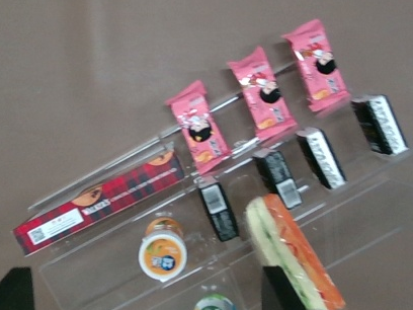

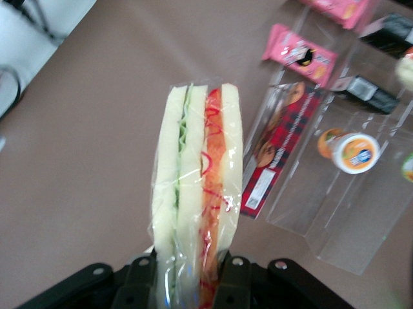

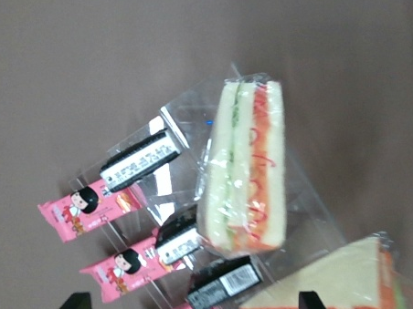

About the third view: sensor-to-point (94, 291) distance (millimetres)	491
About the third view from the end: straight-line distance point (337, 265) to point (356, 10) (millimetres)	405
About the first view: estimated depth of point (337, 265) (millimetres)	649
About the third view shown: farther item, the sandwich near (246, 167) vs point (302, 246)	point (302, 246)
